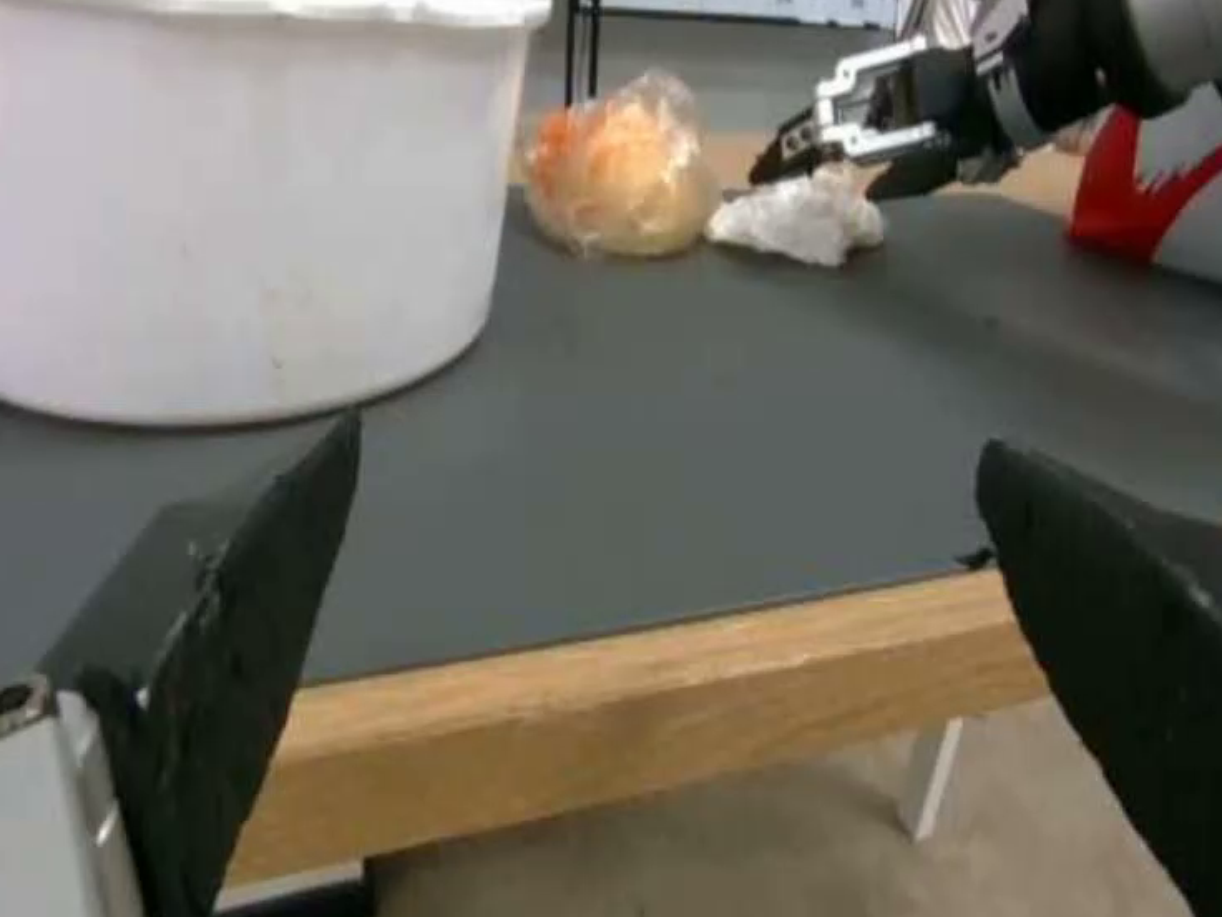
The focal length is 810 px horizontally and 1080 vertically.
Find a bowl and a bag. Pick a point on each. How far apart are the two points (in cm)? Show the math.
Bowl: pixel (173, 180), depth ≈ 19.3 cm
Bag: pixel (621, 171), depth ≈ 39.2 cm
Gap across the image ≈ 12.6 cm
Depth gap = 39.2 - 19.3 = 19.9 cm
Straight-line distance = √(gap across the image² + depth gap²) = √(12.6² + 19.9²) = 23.6 cm
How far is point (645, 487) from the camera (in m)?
0.230
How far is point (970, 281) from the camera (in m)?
0.430
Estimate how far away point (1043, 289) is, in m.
0.431
